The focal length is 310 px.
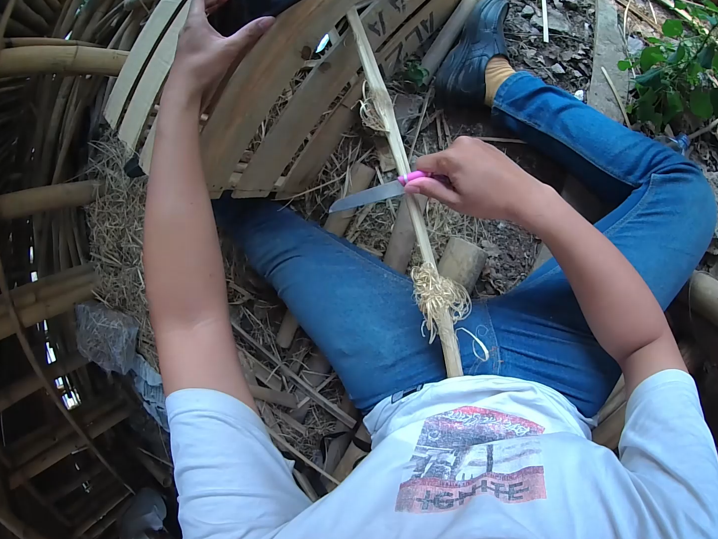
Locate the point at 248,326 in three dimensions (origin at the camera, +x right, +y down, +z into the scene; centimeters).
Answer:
(-30.0, 15.2, 78.0)

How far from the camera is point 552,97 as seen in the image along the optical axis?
1.172ft

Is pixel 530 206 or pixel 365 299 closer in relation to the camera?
pixel 530 206

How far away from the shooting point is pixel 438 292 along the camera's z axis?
319 millimetres

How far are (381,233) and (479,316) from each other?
28.4 centimetres

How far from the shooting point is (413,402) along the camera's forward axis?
337 millimetres

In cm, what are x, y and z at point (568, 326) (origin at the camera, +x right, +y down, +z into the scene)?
(26.4, 6.9, 31.4)

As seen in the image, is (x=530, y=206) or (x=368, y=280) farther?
(x=368, y=280)

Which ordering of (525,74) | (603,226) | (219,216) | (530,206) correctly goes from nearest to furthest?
(530,206)
(603,226)
(525,74)
(219,216)

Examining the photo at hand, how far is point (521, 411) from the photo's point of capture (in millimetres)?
271

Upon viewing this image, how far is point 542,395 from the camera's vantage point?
265 mm

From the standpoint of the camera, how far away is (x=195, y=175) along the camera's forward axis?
0.255m

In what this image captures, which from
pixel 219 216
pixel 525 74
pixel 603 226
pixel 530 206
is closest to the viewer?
pixel 530 206

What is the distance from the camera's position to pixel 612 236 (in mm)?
293

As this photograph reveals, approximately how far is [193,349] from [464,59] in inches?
22.43

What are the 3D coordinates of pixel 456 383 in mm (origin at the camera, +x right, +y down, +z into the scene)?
(109, 127, 315)

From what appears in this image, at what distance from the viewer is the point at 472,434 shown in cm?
26.8

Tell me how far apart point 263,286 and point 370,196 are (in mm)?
477

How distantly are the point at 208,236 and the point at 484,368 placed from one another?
34.4 cm

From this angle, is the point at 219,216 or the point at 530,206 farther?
the point at 219,216

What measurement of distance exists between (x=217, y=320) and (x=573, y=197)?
0.566 m

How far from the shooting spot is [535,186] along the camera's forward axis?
0.843 ft

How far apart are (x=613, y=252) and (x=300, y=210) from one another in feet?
1.899
